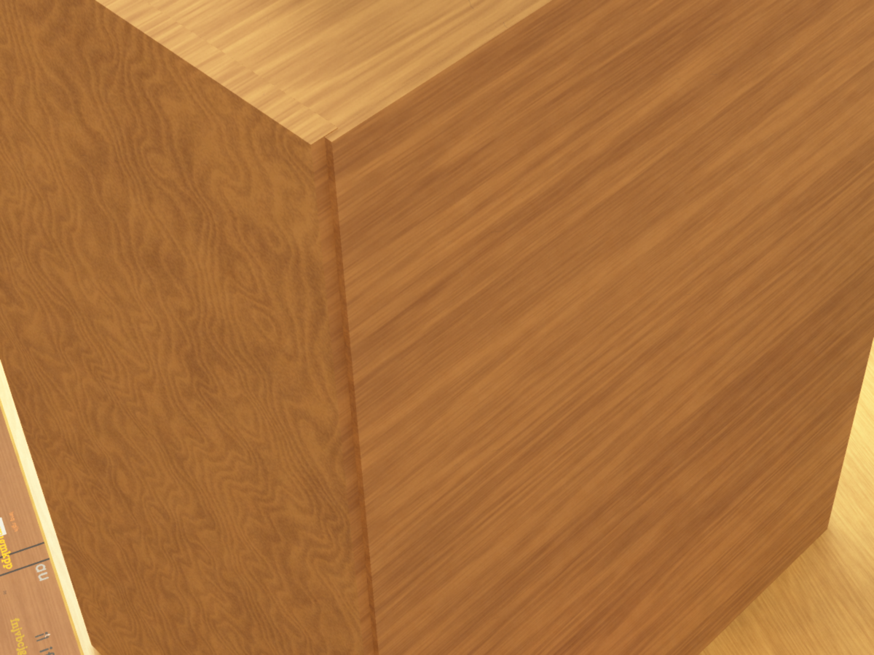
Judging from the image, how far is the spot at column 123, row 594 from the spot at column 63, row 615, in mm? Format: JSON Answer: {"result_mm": 1070}
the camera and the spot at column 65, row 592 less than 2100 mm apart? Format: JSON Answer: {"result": true}
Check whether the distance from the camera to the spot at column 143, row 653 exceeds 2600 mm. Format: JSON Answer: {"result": false}
